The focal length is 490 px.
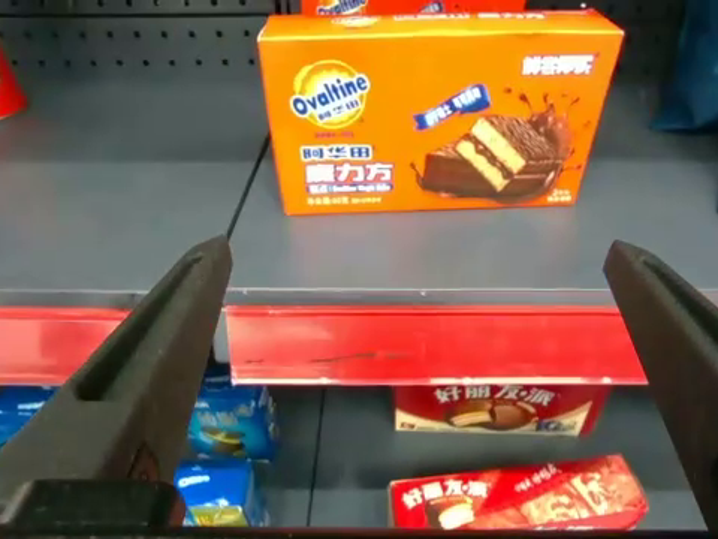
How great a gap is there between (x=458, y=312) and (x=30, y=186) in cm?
30.0

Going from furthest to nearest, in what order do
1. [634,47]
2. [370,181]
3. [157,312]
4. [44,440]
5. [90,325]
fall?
1. [634,47]
2. [370,181]
3. [90,325]
4. [157,312]
5. [44,440]

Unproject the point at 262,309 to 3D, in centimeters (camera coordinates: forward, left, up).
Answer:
(26.0, 5.0, -2.1)

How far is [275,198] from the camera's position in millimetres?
337

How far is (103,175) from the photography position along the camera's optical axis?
355 mm

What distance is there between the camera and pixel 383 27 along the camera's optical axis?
11.06 inches

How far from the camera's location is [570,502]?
0.496 metres

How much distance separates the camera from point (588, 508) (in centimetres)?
49.0

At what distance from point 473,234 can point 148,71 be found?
0.382 metres

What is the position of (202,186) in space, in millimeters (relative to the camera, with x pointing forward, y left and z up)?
(346, 108, 58)

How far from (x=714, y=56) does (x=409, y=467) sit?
495 millimetres

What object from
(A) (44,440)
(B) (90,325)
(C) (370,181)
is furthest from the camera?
(C) (370,181)

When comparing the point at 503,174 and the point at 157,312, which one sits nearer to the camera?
the point at 157,312

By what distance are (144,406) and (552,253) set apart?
0.255m

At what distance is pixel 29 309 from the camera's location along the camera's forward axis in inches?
10.20

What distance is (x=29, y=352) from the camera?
25.7cm

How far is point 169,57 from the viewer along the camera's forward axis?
487 mm

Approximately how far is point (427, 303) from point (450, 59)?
14.5cm

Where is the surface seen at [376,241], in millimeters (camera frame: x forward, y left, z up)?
(298, -11, 17)

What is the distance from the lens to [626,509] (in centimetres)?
48.5

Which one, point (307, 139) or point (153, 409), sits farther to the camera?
point (307, 139)

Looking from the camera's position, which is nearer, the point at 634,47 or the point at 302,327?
the point at 302,327

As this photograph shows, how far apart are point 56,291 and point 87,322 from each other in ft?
0.087
